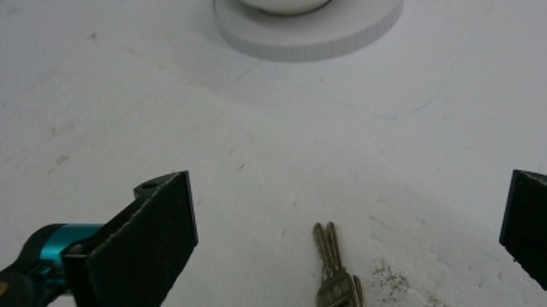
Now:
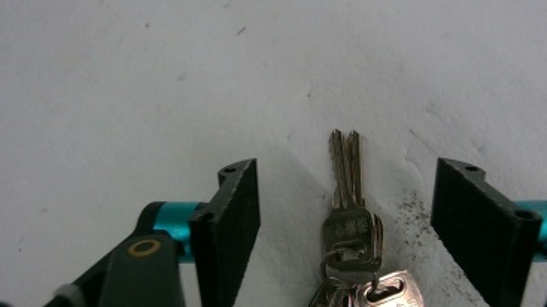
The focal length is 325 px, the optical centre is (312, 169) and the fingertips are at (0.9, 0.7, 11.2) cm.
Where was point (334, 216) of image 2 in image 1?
[324, 286]
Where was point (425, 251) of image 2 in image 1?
[400, 305]
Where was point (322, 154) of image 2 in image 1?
[309, 243]
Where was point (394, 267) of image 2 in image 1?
out of view
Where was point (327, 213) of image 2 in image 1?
[318, 286]
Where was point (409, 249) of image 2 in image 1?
[387, 306]
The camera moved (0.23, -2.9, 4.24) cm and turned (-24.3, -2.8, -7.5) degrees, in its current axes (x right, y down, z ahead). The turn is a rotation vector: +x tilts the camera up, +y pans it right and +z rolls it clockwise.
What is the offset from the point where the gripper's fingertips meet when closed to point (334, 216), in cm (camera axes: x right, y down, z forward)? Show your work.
In image 1: (324, 286)
Lens distortion: small
Without the rotation = (324, 286) rotated by (24.3, 2.8, 7.5) degrees = (333, 145)
Parallax in y = 145 - 216 = -71 px
Pixels from centre = 145 - 169 = -24 px
Depth = (focal length · move down - pixels from centre · move ahead) / parallax = (325 · (-2.9) - (-24) · 4.24) / (-71) = (-942.5 - (-101.76)) / (-71) = -840.74 / (-71) = 11.8 cm
Right of the camera = (x - centre x) · depth / focal length = (334 - 312) · 11.8 / 325 = 0.8 cm
Down from the camera = (y - centre y) · depth / focal length = (216 - 169) · 11.8 / 325 = 1.7 cm
From the fingertips = (right, down, depth) - fingertips = (0.8, 1.7, 11.8) - (0.9, 0.7, 11.2) = (-0.1, 1.0, 0.6) cm
Would closing now pinch that exact spot? maybe
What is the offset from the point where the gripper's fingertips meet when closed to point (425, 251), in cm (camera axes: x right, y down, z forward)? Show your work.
In image 1: (400, 305)
Lens distortion: small
Without the rotation = (400, 305) rotated by (24.3, 2.8, 7.5) degrees = (401, 171)
Parallax in y = 171 - 251 = -80 px
Pixels from centre = 171 - 169 = 2 px
Depth = (focal length · move down - pixels from centre · move ahead) / parallax = (325 · (-2.9) - 2 · 4.24) / (-80) = (-942.5 - 8.48) / (-80) = -950.98 / (-80) = 11.9 cm
Right of the camera = (x - centre x) · depth / focal length = (425 - 312) · 11.9 / 325 = 4.1 cm
Down from the camera = (y - centre y) · depth / focal length = (251 - 169) · 11.9 / 325 = 3.0 cm
From the fingertips = (right, down, depth) - fingertips = (4.1, 3.0, 11.9) - (0.9, 0.7, 11.2) = (3.2, 2.3, 0.7) cm
Would closing now pinch that exact spot? no
